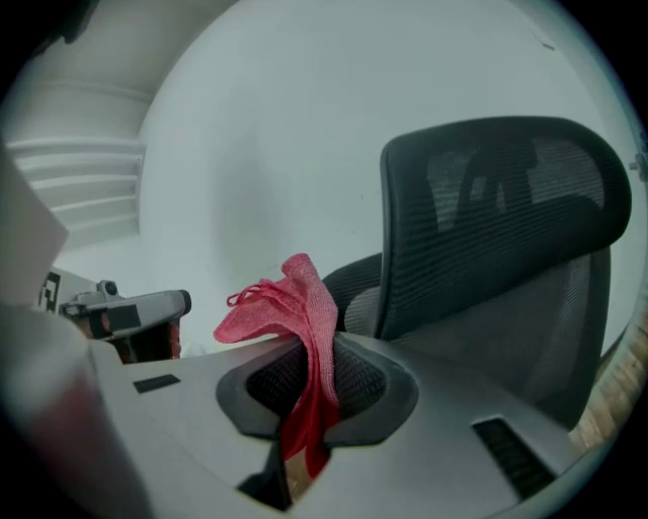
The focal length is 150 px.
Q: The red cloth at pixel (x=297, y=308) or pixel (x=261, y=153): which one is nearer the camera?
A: the red cloth at pixel (x=297, y=308)
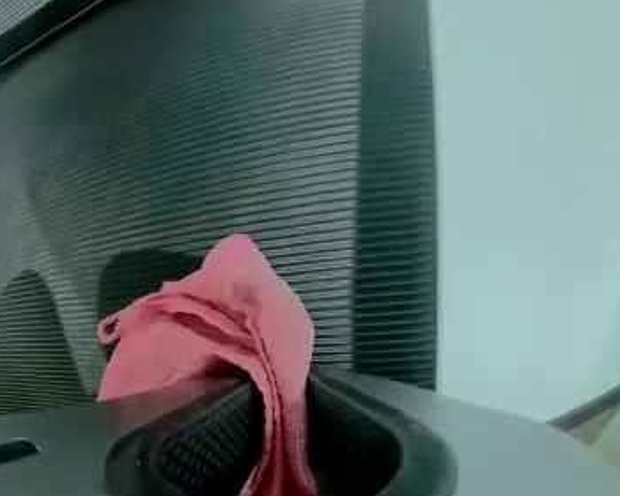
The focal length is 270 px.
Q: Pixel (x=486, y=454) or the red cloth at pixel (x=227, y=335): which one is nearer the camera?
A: pixel (x=486, y=454)
